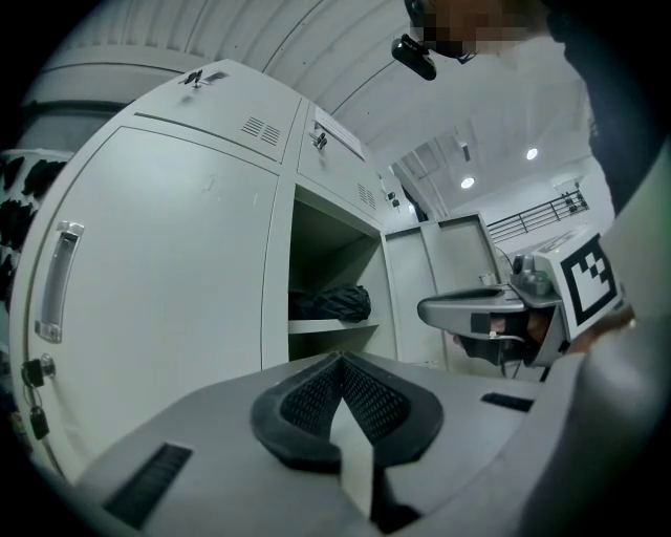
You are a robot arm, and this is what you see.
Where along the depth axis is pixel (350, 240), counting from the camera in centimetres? 46.1 cm.
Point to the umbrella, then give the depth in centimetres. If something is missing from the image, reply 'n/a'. (329, 303), 28.6 cm
